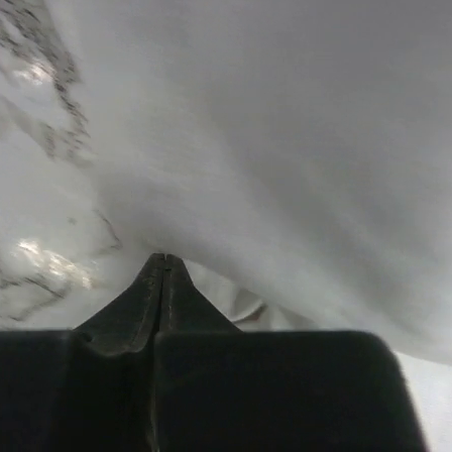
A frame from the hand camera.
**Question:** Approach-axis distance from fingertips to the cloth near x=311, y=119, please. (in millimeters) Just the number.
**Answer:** 42

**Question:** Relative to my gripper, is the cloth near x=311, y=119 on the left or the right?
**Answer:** right

